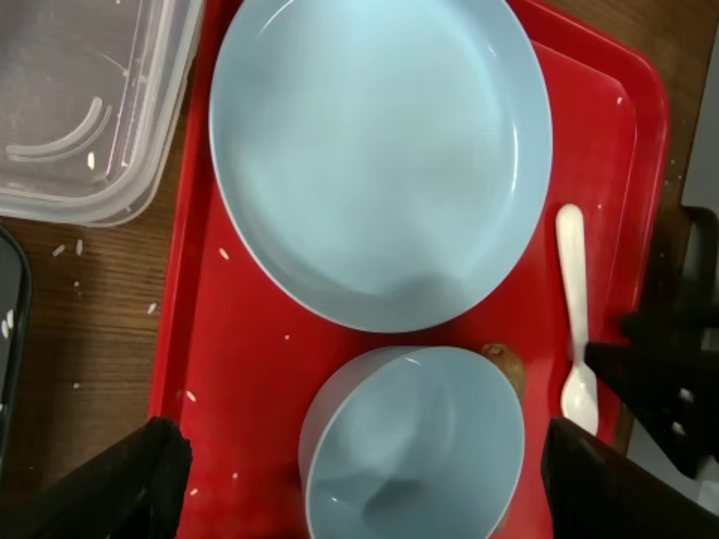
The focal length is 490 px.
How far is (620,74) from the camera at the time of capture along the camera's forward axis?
0.312 meters

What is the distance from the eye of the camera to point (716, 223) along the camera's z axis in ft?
1.113

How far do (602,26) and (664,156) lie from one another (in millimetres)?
96

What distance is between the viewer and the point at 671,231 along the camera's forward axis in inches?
14.23

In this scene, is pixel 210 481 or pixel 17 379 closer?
pixel 17 379

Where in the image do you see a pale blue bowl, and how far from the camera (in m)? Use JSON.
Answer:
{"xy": [411, 449], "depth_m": 0.274}

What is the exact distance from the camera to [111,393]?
21.1cm

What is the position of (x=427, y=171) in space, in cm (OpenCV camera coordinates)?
(3.6, -5.3, 26.1)

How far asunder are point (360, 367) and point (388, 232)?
71 millimetres

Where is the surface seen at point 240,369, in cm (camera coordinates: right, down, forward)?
(-5.7, 4.7, 23.2)

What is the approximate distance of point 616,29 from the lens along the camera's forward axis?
1.035ft

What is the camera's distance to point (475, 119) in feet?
0.883

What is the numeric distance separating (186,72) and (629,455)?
39.6 centimetres

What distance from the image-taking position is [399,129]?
0.823ft

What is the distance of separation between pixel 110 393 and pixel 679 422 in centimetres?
26.7

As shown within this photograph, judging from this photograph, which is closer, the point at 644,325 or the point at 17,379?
the point at 17,379

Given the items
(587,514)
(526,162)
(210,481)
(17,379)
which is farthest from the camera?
(526,162)

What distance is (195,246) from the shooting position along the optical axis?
0.703 ft
